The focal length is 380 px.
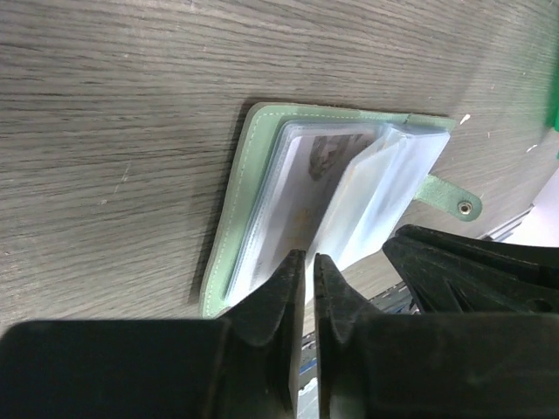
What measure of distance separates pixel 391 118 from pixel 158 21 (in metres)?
0.12

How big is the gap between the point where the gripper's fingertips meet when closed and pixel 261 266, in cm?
3.7

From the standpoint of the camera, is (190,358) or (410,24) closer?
(190,358)

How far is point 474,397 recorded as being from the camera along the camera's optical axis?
0.03m

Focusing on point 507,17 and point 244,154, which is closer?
point 244,154

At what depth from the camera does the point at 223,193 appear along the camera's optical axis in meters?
0.14

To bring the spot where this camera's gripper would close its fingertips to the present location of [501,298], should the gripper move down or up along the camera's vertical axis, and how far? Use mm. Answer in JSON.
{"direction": "down", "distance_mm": 22}

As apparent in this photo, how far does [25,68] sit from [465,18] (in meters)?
0.18

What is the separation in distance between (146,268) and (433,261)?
0.14 metres

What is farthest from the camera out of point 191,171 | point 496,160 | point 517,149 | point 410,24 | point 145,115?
point 517,149

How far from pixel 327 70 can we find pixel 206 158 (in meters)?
0.06

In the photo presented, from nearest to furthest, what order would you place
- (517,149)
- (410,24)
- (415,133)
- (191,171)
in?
(191,171)
(410,24)
(415,133)
(517,149)

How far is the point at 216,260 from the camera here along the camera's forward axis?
0.16 m

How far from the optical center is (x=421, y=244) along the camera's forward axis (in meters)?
0.20

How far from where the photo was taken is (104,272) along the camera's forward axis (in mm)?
133

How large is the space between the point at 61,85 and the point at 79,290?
7.1 centimetres

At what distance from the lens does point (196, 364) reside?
0.105 feet

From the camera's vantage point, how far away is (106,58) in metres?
0.09

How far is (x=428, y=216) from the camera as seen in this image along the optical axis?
1.032 feet

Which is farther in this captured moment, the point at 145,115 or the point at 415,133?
the point at 415,133

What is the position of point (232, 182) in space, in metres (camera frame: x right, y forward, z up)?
(-0.017, 0.141, 0.010)

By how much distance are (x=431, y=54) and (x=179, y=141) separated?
128 millimetres

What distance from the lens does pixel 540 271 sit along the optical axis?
17.0 centimetres

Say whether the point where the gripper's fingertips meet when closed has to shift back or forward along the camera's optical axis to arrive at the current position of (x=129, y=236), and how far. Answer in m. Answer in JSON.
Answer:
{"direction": "back", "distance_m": 0.018}

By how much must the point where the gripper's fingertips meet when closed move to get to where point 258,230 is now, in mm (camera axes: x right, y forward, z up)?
(-20, 13, 10)

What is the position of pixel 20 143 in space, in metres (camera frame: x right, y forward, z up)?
(-0.060, 0.094, 0.015)

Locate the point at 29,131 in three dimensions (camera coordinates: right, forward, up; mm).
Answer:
(-58, 93, 18)
